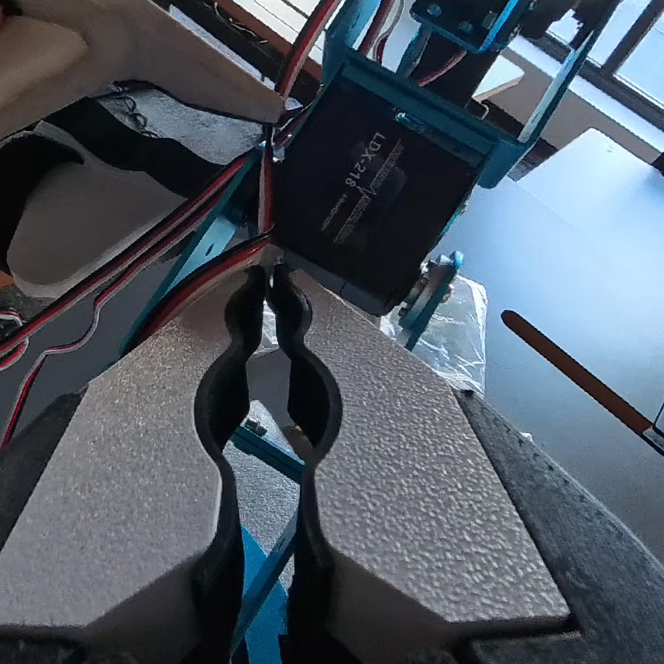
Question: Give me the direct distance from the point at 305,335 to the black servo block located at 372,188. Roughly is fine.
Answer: approx 0.05 m

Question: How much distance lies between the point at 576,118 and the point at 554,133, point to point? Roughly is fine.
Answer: Somewhere around 0.12 m.

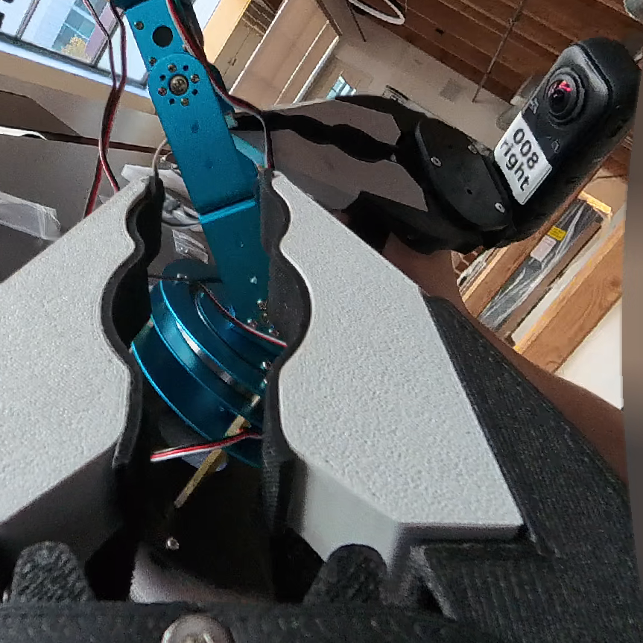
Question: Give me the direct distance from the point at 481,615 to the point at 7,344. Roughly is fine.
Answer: approx 0.07 m

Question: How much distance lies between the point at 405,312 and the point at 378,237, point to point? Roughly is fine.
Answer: Somewhere around 0.21 m.

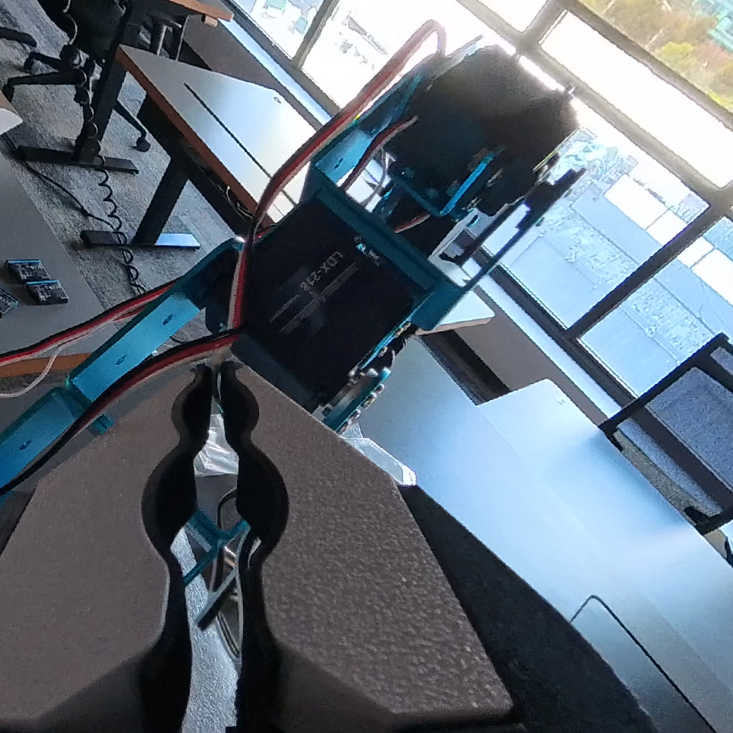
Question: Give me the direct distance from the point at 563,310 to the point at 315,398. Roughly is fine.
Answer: approx 3.58 m

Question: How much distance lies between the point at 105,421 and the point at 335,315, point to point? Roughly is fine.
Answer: Somewhere around 0.06 m.

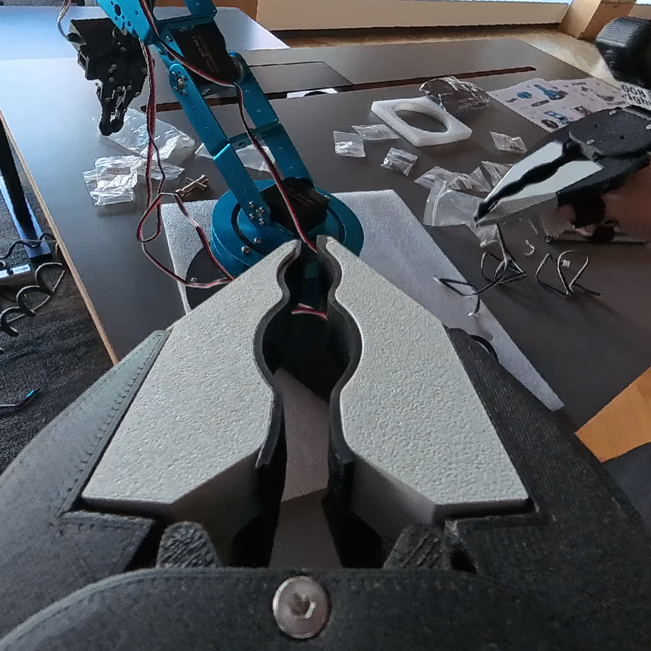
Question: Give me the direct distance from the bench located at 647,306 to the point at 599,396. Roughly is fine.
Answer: approx 0.18 m

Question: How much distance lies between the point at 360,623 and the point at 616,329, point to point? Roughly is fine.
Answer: Somewhere around 0.53 m.

